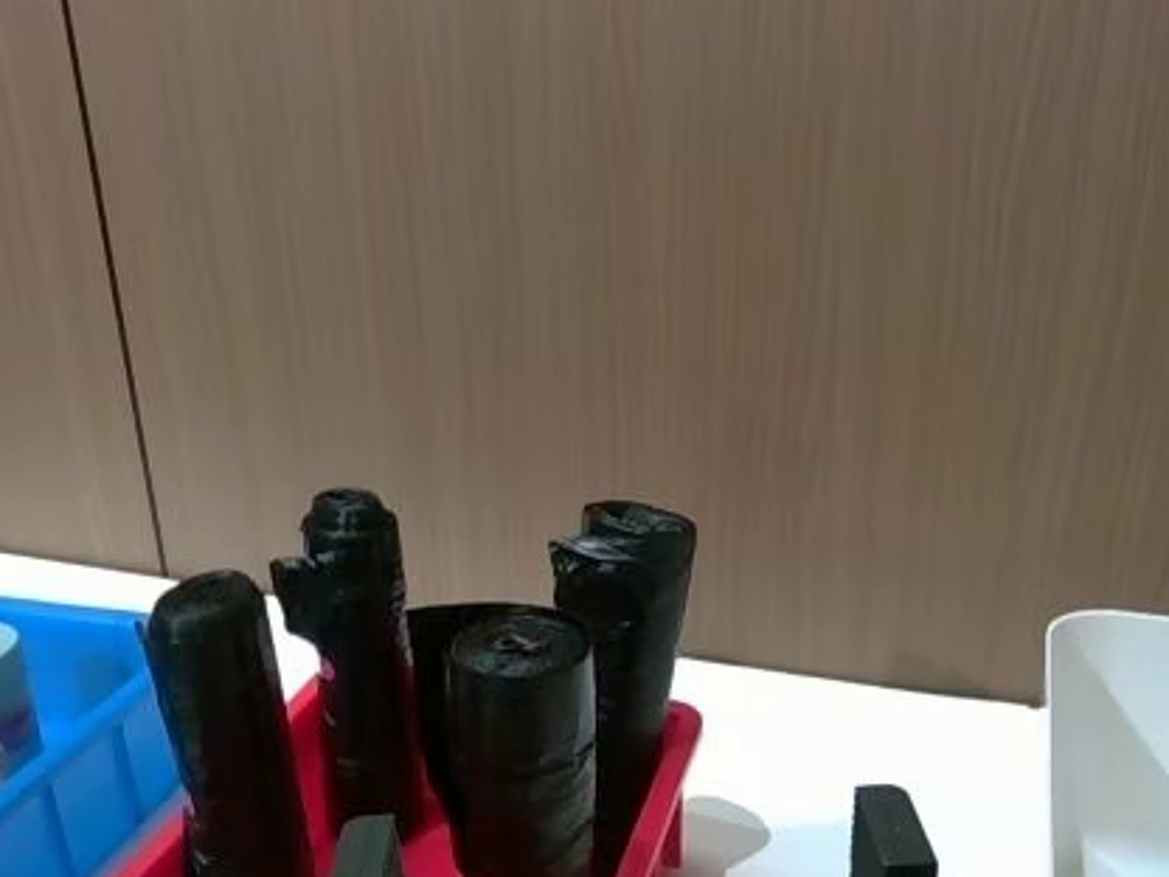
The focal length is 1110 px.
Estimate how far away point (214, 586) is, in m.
0.37
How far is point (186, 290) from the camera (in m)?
0.67
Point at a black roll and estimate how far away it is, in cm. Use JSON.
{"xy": [248, 864], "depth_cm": 38.5}
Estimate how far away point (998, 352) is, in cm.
53.9
